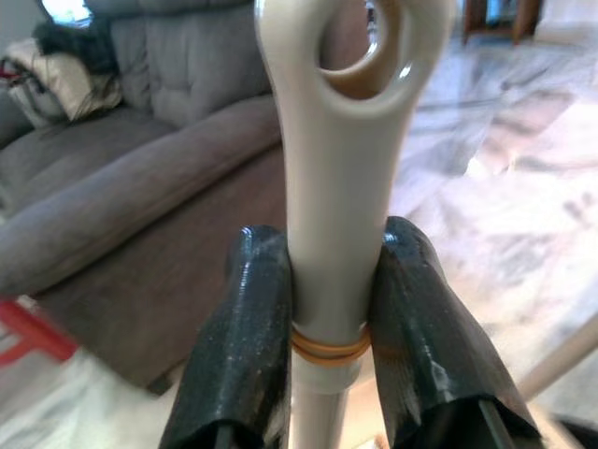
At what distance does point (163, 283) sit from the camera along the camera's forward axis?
2.592 feet

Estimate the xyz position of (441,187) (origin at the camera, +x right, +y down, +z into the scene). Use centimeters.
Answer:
(48.3, -11.5, 130.3)

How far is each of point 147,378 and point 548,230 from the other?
110.2 cm

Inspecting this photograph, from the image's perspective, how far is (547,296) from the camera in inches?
35.46

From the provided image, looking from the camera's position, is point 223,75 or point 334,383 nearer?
point 334,383

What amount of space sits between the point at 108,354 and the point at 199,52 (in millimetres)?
696

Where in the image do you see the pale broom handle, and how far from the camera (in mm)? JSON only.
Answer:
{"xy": [341, 188], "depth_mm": 68}

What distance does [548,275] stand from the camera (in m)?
0.945

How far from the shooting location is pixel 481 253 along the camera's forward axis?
104.6 centimetres

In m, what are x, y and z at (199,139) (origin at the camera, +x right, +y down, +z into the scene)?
(-0.211, -0.170, 0.796)

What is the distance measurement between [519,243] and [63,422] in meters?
1.275

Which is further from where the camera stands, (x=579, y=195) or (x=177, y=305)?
(x=579, y=195)

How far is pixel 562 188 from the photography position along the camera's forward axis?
116.5cm

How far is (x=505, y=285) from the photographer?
3.115 feet

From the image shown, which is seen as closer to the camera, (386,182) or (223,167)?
(386,182)

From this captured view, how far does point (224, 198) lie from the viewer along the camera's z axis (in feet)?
2.666

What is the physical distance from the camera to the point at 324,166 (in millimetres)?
66

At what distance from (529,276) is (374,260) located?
1046 millimetres
